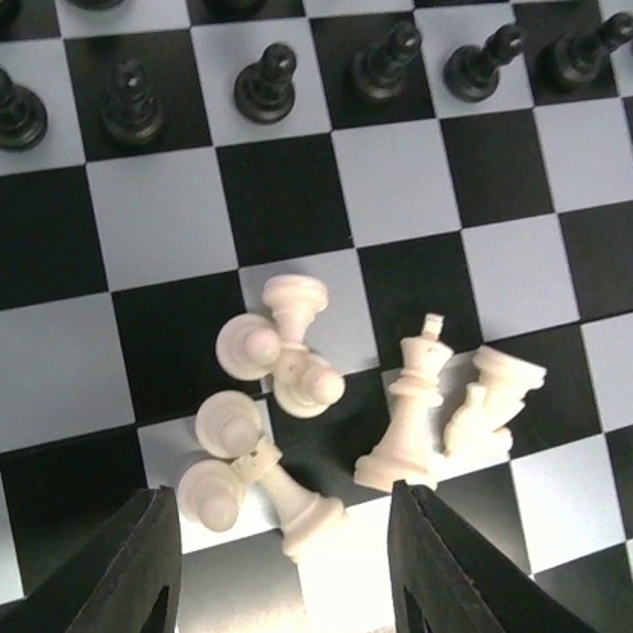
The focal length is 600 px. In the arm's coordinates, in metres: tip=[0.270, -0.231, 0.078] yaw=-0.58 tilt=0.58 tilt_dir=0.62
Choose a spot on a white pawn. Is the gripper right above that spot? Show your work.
White pawn: at (210, 491)
Where the gripper would land: (242, 474)
Offset right in the picture: about -0.008 m
Offset up in the picture: about -0.003 m
Picture right, in the arm's axes = (cos(yaw), sin(yaw)) = (cos(-0.58), sin(-0.58)) = (0.836, -0.548)
Picture up, in the arm's axes = (-sin(yaw), cos(yaw)) = (0.548, 0.836)
Move = offset right * picture right + offset up * picture up = -0.008 * (0.836, -0.548) + (-0.003) * (0.548, 0.836) = (-0.008, 0.002) m
Target = tip + move = (0.270, -0.231) + (-0.008, 0.002) = (0.262, -0.229) m
Length of the move = sqrt((-0.008)^2 + 0.002^2) = 0.008 m
Lined up (within 0.02 m)? 0.008 < 0.02, so yes
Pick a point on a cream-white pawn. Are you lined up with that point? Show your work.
Cream-white pawn: at (311, 516)
Where the gripper would land: (242, 474)
Offset right in the picture: about 0.016 m
Offset up in the picture: about -0.010 m
Picture right, in the arm's axes = (cos(yaw), sin(yaw)) = (cos(-0.58), sin(-0.58)) = (0.836, -0.548)
Picture up, in the arm's axes = (-sin(yaw), cos(yaw)) = (0.548, 0.836)
Move = offset right * picture right + offset up * picture up = 0.016 * (0.836, -0.548) + (-0.010) * (0.548, 0.836) = (0.008, -0.017) m
Target = tip + move = (0.270, -0.231) + (0.008, -0.017) = (0.278, -0.248) m
Length of the move = sqrt(0.008^2 + (-0.017)^2) = 0.019 m
Lined up (within 0.02 m)? 0.019 < 0.02, so yes
